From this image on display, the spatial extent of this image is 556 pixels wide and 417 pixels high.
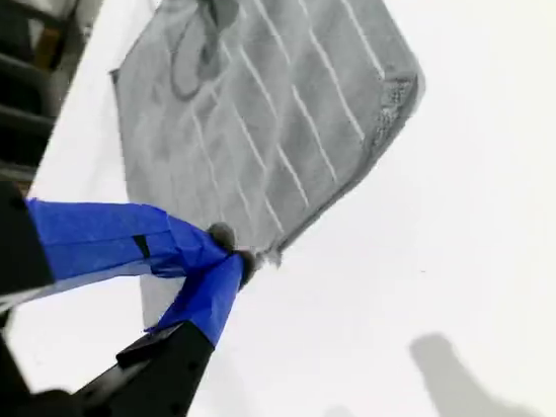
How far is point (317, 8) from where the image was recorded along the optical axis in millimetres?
278

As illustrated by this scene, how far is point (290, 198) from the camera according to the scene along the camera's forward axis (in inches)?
10.86

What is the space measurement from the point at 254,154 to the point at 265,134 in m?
0.016

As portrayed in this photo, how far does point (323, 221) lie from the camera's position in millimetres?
257

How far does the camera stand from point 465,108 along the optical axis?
0.207 m

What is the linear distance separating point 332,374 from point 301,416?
0.033 meters

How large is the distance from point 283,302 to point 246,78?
0.161m

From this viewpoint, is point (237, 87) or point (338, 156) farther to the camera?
point (237, 87)

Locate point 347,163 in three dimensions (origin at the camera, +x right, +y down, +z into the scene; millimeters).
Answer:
(38, -24, 247)

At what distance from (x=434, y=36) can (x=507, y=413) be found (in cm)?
16.9

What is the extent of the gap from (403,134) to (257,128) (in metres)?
0.112

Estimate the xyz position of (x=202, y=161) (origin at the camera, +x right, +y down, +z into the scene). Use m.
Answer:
(-0.059, -0.037, 0.358)

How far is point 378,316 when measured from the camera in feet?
0.731

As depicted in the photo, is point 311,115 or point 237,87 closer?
point 311,115

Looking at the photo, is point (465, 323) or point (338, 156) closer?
point (465, 323)

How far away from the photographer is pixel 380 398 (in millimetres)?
215

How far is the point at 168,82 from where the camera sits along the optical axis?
422 millimetres

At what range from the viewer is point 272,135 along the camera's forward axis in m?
0.295

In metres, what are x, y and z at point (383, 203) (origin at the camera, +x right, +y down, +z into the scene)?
(0.053, -0.002, 0.230)

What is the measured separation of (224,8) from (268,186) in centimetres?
16.6

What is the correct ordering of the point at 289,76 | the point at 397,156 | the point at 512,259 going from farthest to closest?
1. the point at 289,76
2. the point at 397,156
3. the point at 512,259

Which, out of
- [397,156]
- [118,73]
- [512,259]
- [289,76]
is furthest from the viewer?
[118,73]

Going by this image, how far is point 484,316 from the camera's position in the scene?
0.613ft
